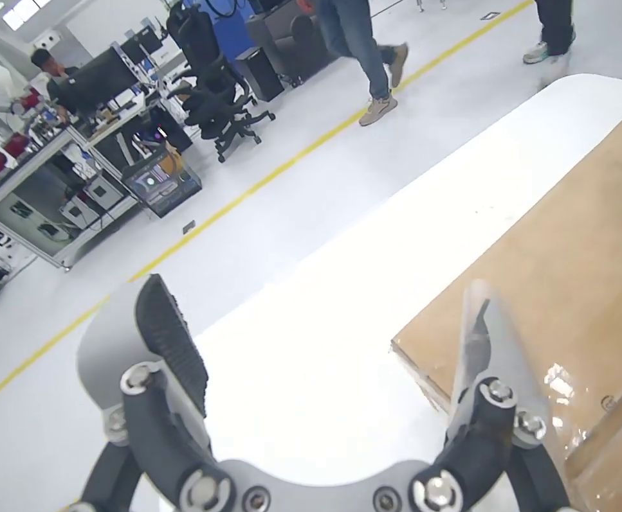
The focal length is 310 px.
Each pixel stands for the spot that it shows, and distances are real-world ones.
- the spot at pixel (182, 101) → the spot at pixel (491, 20) length: 9.2 feet
- nearer the camera, the spot at pixel (62, 334) or the spot at pixel (446, 3): the spot at pixel (62, 334)
- more distant of the spot at pixel (182, 101) / the spot at pixel (289, 204): the spot at pixel (182, 101)
- the spot at pixel (288, 198) depth from viewpoint: 6.7 feet
- the spot at pixel (604, 324) distance from viewpoint: 0.5 feet
